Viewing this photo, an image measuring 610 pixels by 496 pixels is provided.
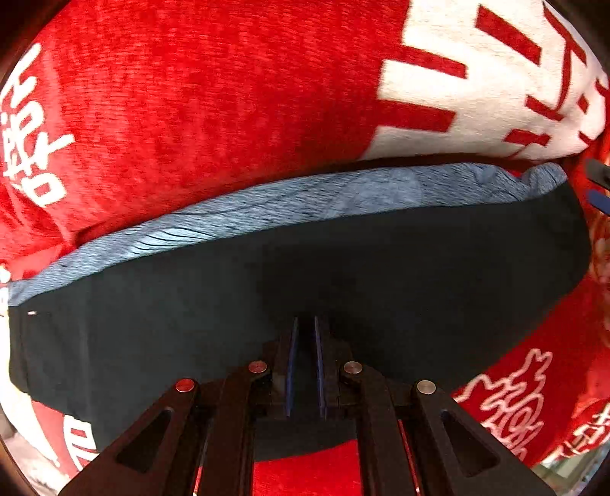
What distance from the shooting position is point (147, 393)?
4.59 inches
